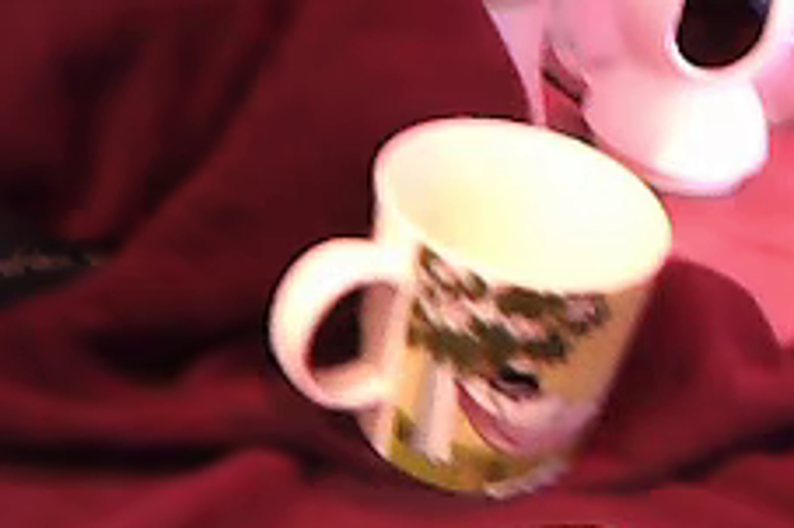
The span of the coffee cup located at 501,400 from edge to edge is 3.2 inches.
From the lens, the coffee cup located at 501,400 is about 16.9 inches away.
